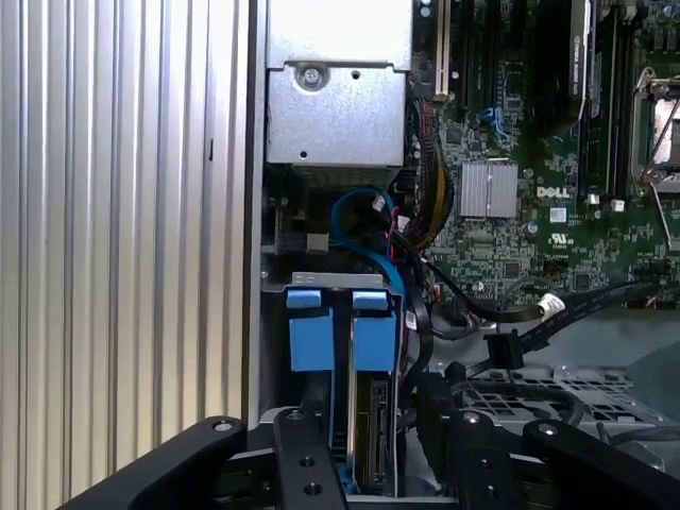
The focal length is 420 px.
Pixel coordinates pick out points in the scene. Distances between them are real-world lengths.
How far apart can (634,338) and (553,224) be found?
0.407 ft

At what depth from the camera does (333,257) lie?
10.50 inches

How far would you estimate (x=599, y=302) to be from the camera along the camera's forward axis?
0.198 meters

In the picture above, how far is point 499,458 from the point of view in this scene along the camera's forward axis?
0.092 meters

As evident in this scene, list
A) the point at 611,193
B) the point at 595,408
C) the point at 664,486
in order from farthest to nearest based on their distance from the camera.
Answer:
the point at 611,193 → the point at 595,408 → the point at 664,486

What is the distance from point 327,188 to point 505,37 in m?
0.200

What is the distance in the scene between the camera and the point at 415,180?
0.320 metres

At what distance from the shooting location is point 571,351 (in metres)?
0.353

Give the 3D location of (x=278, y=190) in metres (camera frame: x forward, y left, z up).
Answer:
(0.218, 0.032, 0.036)

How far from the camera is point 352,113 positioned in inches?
7.51

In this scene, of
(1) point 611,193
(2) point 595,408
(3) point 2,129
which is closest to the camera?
(2) point 595,408

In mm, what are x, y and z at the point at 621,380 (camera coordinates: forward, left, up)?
(344, -232, -100)

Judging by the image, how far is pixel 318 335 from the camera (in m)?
0.204

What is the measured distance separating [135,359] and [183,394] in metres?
0.052

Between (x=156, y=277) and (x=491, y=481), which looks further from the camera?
(x=156, y=277)

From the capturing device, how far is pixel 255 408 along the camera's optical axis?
196mm

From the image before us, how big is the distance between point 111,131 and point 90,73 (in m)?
0.051

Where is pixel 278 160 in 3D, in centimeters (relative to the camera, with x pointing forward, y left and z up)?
(19.2, 2.8, 4.5)

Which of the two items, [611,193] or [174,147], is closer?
[611,193]

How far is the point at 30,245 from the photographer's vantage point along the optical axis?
0.360m

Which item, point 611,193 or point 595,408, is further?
point 611,193

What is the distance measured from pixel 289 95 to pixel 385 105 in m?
0.044

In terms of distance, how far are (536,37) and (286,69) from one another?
237 millimetres
